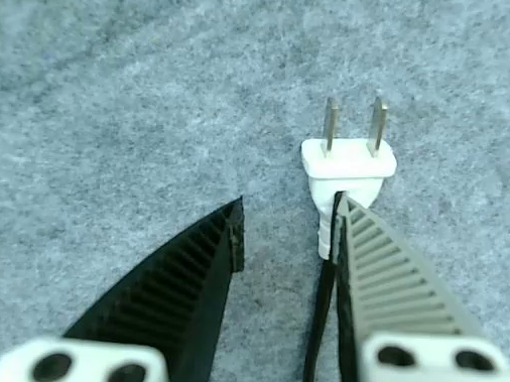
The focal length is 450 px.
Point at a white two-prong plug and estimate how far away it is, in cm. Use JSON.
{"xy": [353, 166], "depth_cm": 11.9}
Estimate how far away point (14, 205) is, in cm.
12.3
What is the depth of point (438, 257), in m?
0.149
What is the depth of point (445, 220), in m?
0.141
